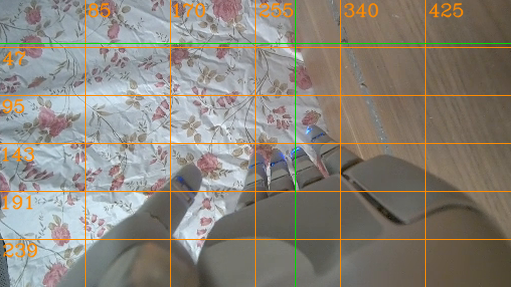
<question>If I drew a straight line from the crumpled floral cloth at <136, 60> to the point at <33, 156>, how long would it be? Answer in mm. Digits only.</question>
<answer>332</answer>
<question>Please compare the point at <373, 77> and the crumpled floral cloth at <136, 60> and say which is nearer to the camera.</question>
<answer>point at <373, 77></answer>
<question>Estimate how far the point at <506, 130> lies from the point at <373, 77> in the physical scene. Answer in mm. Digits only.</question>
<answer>140</answer>
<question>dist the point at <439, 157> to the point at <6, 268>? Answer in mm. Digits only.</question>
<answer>875</answer>
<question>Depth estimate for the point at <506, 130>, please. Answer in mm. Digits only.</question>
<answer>118</answer>
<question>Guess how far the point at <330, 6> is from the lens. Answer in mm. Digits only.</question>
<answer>295</answer>
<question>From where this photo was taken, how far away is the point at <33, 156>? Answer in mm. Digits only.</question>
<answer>607</answer>
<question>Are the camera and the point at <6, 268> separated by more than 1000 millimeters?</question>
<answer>no</answer>
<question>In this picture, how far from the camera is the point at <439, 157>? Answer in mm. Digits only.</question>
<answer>181</answer>
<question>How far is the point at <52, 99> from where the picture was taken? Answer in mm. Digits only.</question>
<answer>632</answer>
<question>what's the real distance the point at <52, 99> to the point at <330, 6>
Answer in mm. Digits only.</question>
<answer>722</answer>
